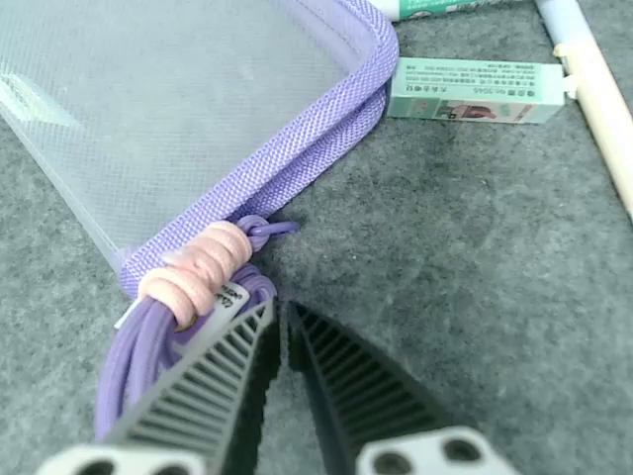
depth to the point at 315,300 ... 6.1 inches
the point at 480,339 camera distance ... 5.8 inches
distance camera to the point at 219,231 ... 5.4 inches
3D dist the point at 315,300 to the point at 444,284 ... 1.8 inches
range to the point at 282,196 ... 6.3 inches
